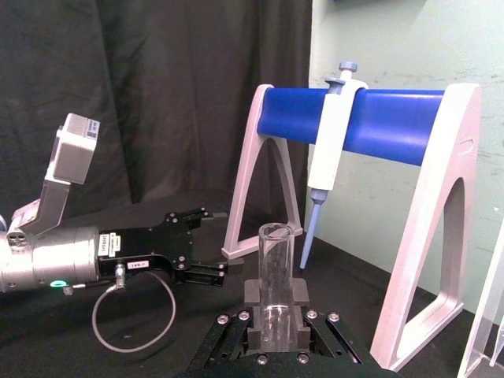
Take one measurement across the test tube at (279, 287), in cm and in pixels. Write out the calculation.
True size ≈ 1.5 cm
Edges: (260, 287), (291, 287)
Size in the image = 291 − 260 = 31 px
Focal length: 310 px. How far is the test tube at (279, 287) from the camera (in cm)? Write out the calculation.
Distance from the camera = focal length × true size ÷ size in the image = 310 × 1.5 ÷ 31 = 15.0 cm
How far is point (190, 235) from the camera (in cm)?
35.8
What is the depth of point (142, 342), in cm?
35.6
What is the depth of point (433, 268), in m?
0.727
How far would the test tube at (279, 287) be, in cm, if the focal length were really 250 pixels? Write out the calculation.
Distance from the camera = focal length × true size ÷ size in the image = 250 × 1.5 ÷ 31 = 12.1 cm
